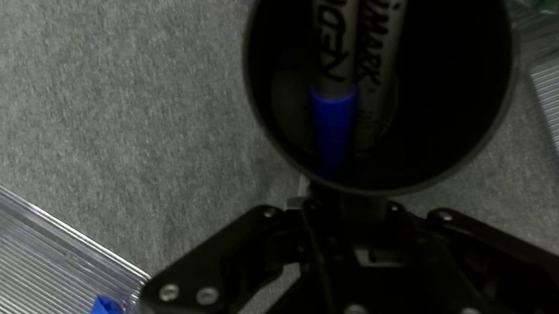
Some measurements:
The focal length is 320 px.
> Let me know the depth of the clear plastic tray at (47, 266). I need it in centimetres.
21.4 centimeters
